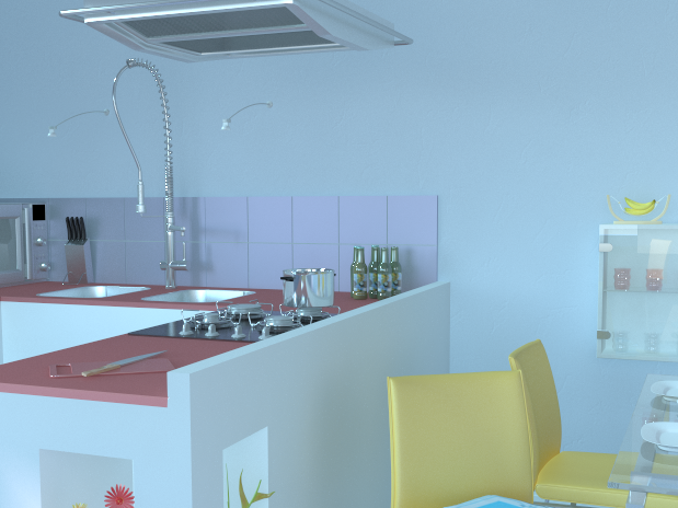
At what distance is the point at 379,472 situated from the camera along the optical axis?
114 inches

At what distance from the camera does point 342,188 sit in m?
3.78

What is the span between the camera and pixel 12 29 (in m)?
4.28

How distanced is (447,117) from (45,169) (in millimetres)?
1823

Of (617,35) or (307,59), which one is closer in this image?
(617,35)

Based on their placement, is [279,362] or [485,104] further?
[485,104]

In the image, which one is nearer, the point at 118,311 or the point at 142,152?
the point at 118,311

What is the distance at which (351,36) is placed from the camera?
8.72 feet

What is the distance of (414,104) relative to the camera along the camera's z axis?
12.0 ft

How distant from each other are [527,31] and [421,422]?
1750 mm

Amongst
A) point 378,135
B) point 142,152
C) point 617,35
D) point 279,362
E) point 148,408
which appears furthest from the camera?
point 142,152

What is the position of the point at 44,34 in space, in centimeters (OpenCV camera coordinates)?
(-129, -96, 422)

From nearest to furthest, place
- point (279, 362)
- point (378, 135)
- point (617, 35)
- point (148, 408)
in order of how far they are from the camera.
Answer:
point (148, 408)
point (279, 362)
point (617, 35)
point (378, 135)

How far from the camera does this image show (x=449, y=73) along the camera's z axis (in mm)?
3603

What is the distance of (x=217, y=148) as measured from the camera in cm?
396

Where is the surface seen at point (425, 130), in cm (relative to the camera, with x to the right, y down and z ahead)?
(32, -46, 365)

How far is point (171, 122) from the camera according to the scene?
13.2 ft

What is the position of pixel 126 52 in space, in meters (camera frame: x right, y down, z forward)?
(-0.89, -0.85, 4.08)

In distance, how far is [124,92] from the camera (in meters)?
4.10

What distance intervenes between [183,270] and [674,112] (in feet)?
6.50

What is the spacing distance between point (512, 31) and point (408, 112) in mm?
467

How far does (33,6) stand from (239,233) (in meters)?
1.40

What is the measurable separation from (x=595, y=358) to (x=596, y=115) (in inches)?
33.5
